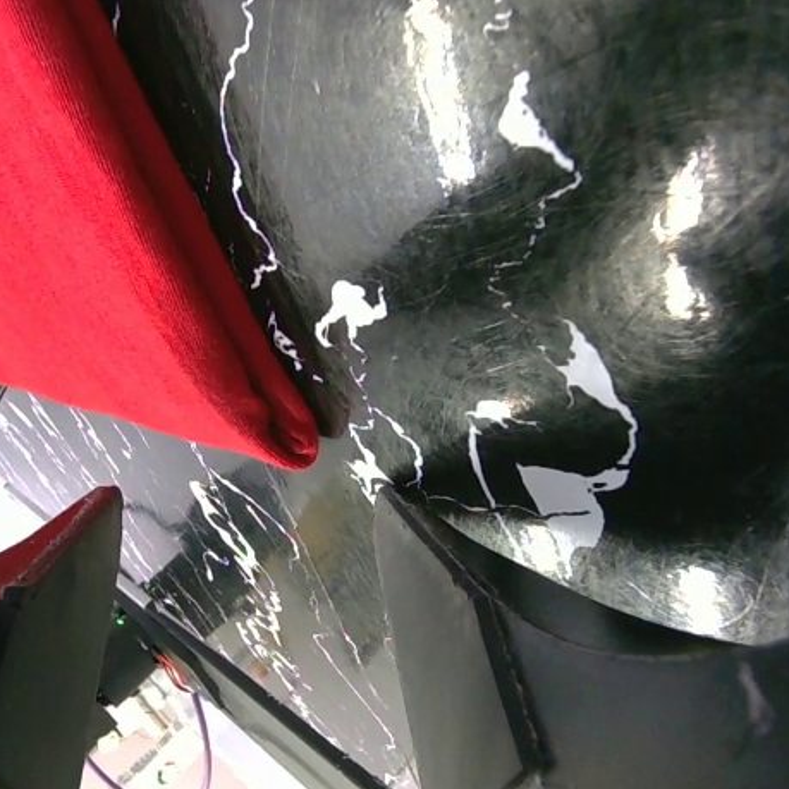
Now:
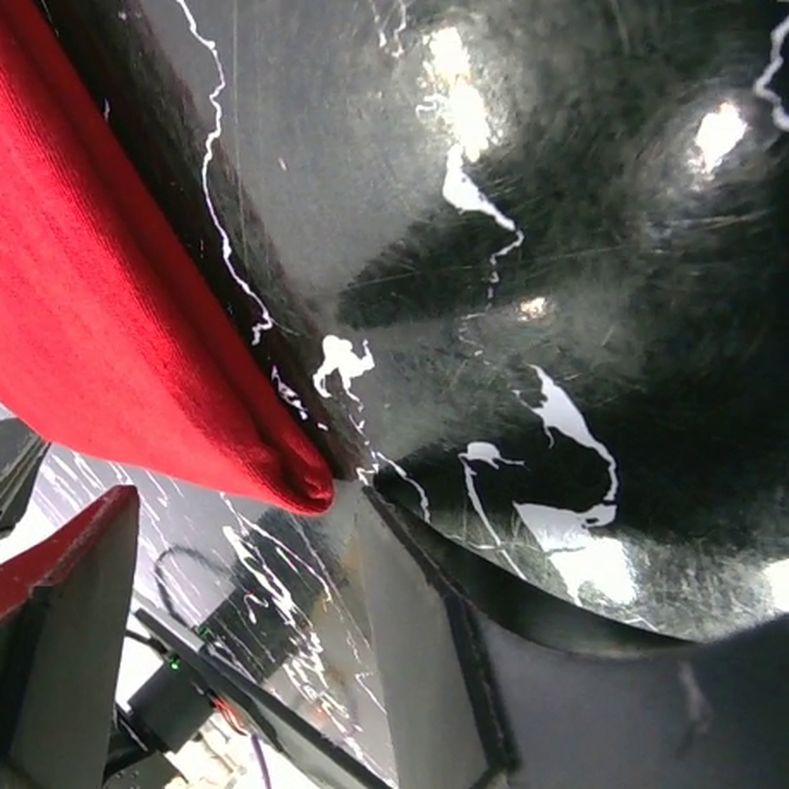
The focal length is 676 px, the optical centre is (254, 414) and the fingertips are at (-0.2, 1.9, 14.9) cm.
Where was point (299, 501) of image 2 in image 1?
[284, 456]
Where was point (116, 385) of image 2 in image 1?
[95, 326]
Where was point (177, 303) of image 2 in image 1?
[177, 238]
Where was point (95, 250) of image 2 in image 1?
[94, 173]
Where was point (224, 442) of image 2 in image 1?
[213, 390]
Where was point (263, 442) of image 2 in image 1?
[254, 392]
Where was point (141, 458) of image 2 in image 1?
[113, 405]
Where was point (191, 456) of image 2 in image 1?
[173, 404]
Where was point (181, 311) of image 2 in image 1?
[179, 248]
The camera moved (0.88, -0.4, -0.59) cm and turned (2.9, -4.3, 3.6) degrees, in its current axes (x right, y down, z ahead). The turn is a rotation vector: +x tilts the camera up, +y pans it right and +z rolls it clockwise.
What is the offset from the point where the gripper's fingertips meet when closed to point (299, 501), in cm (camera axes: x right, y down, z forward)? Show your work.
In image 1: (284, 456)
Lens distortion: small
With the camera's turn undone = (284, 456) rotated by (-2.9, 4.3, -3.6) degrees = (339, 487)
Parallax in x = 339 - 299 = 40 px
Pixels from centre = 339 - 254 = 85 px
Depth = (focal length × move right - pixels from centre × move ahead) / parallax = (676 × 0.88 - 85 × (-0.59)) / 40 = (594.88 - (-50.15)) / 40 = 645.03 / 40 = 16.1 cm
Right of the camera = (x - centre x) × depth / focal length = (299 - 254) × 16.1 / 676 = 1.1 cm
Down from the camera = (y - centre y) × depth / focal length = (501 - 414) × 16.1 / 676 = 2.1 cm
Offset = (right, down, depth) - fingertips = (1.1, 2.1, 16.1) - (-0.2, 1.9, 14.9) = (1.3, 0.2, 1.2) cm
Between the fingers? maybe
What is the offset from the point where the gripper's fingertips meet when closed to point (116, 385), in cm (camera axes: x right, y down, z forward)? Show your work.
In image 1: (95, 326)
Lens distortion: small
With the camera's turn undone = (95, 326) rotated by (-2.9, 4.3, -3.6) degrees = (144, 370)
Parallax in x = 144 - 116 = 28 px
Pixels from centre = 144 - 254 = -110 px
Depth = (focal length × move right - pixels from centre × move ahead) / parallax = (676 × 0.88 - (-110) × (-0.59)) / 28 = (594.88 - 64.9) / 28 = 529.98 / 28 = 18.9 cm
Right of the camera = (x - centre x) × depth / focal length = (116 - 254) × 18.9 / 676 = -3.9 cm
Down from the camera = (y - centre y) × depth / focal length = (385 - 414) × 18.9 / 676 = -0.8 cm
Offset = (right, down, depth) - fingertips = (-3.9, -0.8, 18.9) - (-0.2, 1.9, 14.9) = (-3.7, -2.7, 4.0) cm
Between the fingers? no
